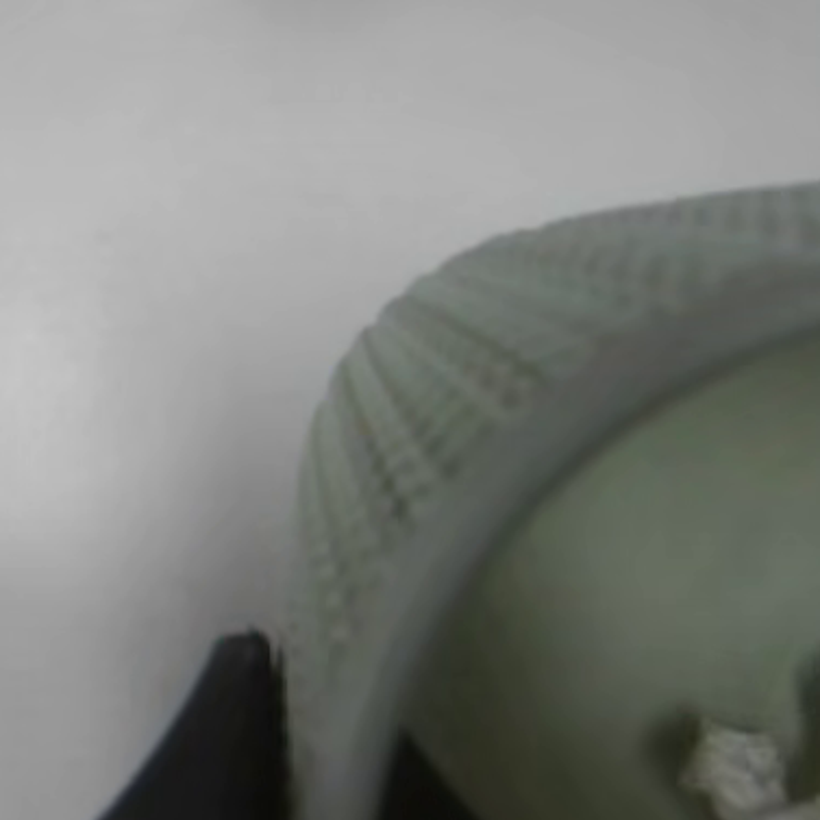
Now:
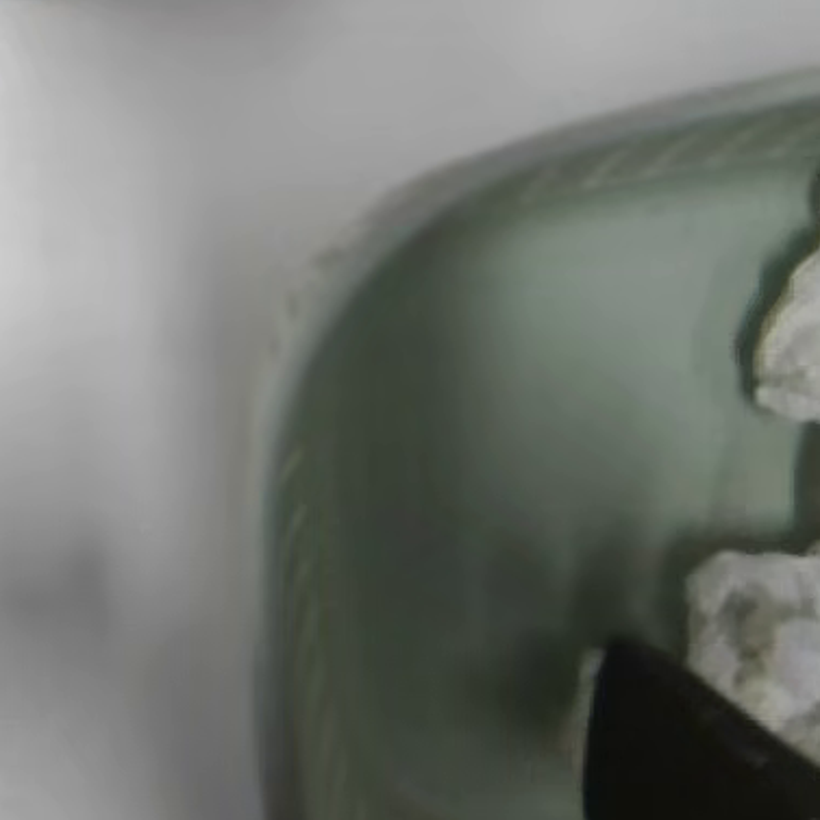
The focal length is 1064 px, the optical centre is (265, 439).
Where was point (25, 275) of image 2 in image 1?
[197, 132]
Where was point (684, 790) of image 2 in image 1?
on the gripper
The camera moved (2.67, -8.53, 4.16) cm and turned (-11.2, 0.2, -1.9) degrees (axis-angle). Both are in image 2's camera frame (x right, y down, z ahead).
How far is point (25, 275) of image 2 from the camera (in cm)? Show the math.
Same point in image 1: (197, 132)
Lens distortion: small
With the camera's turn undone = (197, 132) rotated by (11.2, -0.2, 1.9) degrees = (202, -113)
Shift in y = -113 − 275 = -388 px
Pixels from centre = -113 − 439 = -552 px
Depth = (focal length × move down − pixels from centre × move ahead) ÷ shift = (1064 × (-8.53) − (-552) × 4.16) ÷ (-388) = (-9075.92 − (-2296.32)) ÷ (-388) = -6779.6 ÷ (-388) = 17.5 cm
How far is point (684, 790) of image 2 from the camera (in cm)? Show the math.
Same point in image 1: it moves with the camera, so can't triangulate
Estimated depth ≈ 9.6 cm
